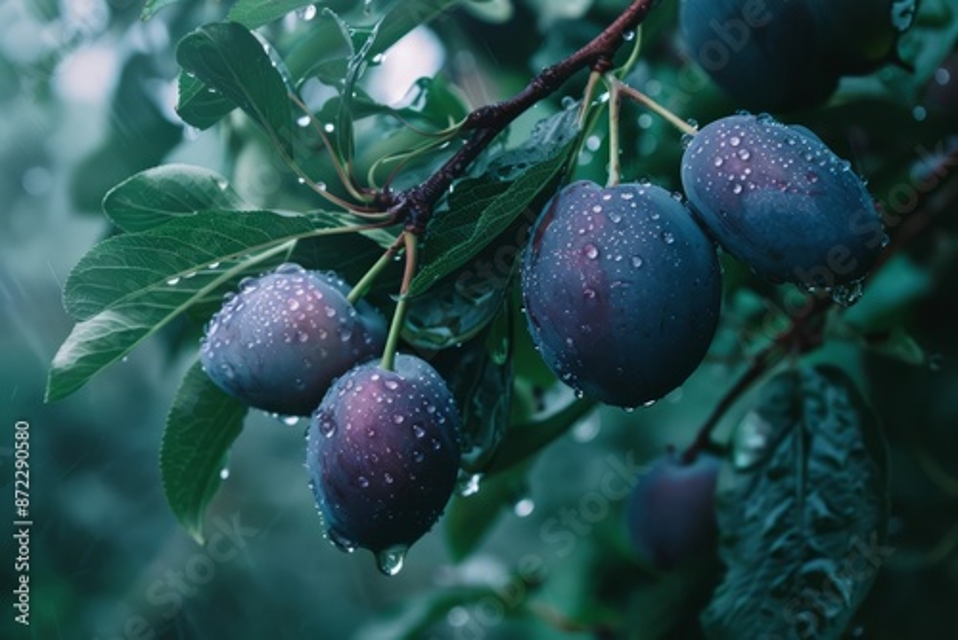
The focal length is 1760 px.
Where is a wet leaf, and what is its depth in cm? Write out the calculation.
Pixel: (198, 447)
Edge pixels: (184, 527), (198, 363)
Apparent span = √((198 − 184)² + (527 − 363)²) = 165 px
True span ≈ 4.2 cm
Depth = focal length × true span / apparent span = 1760 × 4.2 / 165 = 44.8 cm
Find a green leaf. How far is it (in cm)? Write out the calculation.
Pixel: (161, 280)
Edge pixels: (50, 368), (330, 215)
Apparent span = √((330 − 50)² + (368 − 215)²) = 319 px
True span ≈ 7.4 cm
Depth = focal length × true span / apparent span = 1760 × 7.4 / 319 = 40.8 cm
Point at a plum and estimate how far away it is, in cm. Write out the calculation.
Pixel: (621, 290)
Edge pixels: (596, 184), (642, 403)
Apparent span = √((642 − 596)² + (403 − 184)²) = 224 px
True span ≈ 4.6 cm
Depth = focal length × true span / apparent span = 1760 × 4.6 / 224 = 36.1 cm
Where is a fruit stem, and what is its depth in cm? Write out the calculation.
Pixel: (401, 301)
Edge pixels: (387, 370), (414, 234)
Apparent span = √((414 − 387)² + (370 − 234)²) = 139 px
True span ≈ 3.2 cm
Depth = focal length × true span / apparent span = 1760 × 3.2 / 139 = 40.5 cm
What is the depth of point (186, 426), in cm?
44.0
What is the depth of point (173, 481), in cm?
44.6
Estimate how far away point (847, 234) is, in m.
0.365
